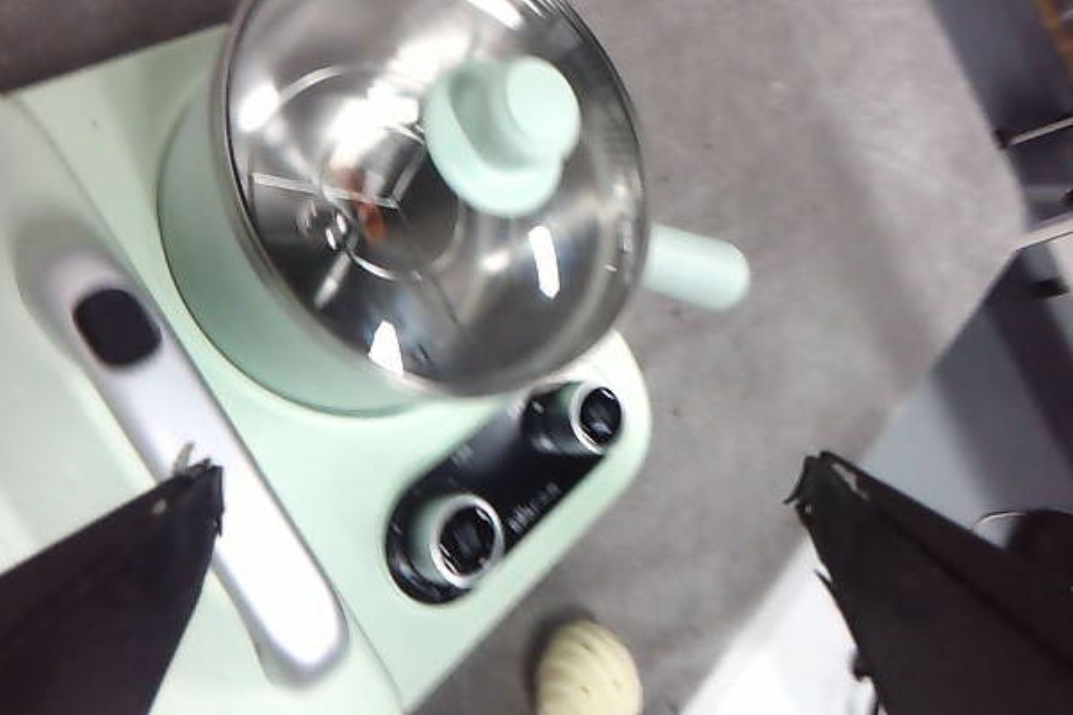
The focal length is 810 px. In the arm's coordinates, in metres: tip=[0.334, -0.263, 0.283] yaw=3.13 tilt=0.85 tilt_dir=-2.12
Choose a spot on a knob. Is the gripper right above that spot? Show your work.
Knob: pixel (571, 419)
Spot straight below the gripper: (288, 529)
Offset right in the image ~ 0.133 m
Offset up in the image ~ 0.052 m
Image right, in the arm's axes = (cos(yaw), sin(yaw)) = (cos(3.13), sin(3.13)) = (-1.000, 0.012)
Image up, in the arm's axes = (-sin(yaw), cos(yaw)) = (-0.012, -1.000)
Move = offset right * image right + offset up * image up = 0.133 * (-1.000, 0.012) + 0.052 * (-0.012, -1.000) = (-0.134, -0.050) m
Goal = tip + move = (0.334, -0.263) + (-0.134, -0.050) = (0.200, -0.313) m
Length of the move = sqrt((-0.134)**2 + (-0.050)**2) = 0.143 m
Lined up (within 0.02 m)? 0.143 >= 0.02, so no
